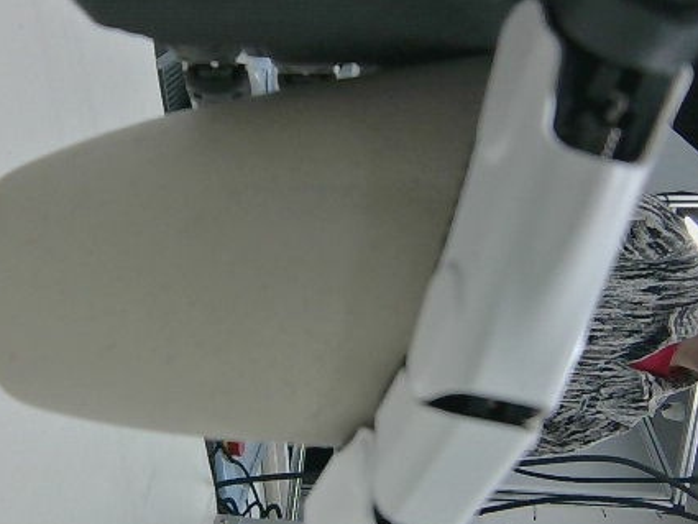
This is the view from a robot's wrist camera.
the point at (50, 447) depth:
38.6 cm
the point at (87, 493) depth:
43.2 cm
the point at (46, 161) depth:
13.9 cm
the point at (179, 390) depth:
12.2 cm
